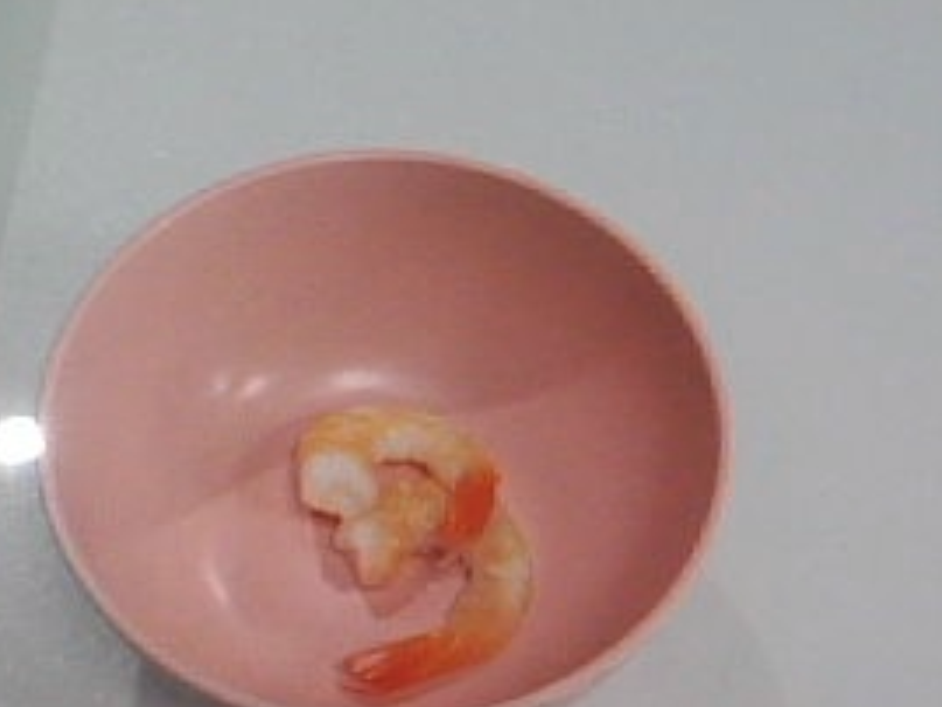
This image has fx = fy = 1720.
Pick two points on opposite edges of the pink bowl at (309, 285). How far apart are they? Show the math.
Actual size ~ 13.1 cm
Edge pixels: (50, 446), (726, 446)
Apparent size = 726 - 50 = 676 px
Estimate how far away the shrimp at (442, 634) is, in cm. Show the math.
Actual size ~ 4.3 cm
Edge pixels: (380, 695), (528, 551)
Apparent size = sqrt((528 - 380)**2 + (695 - 551)**2) = 206 px
Depth = focal length * actual size / apparent size = 1720 * 4.3 / 206 = 35.9 cm
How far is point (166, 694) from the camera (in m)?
0.365
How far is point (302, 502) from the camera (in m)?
0.369
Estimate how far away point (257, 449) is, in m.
0.378
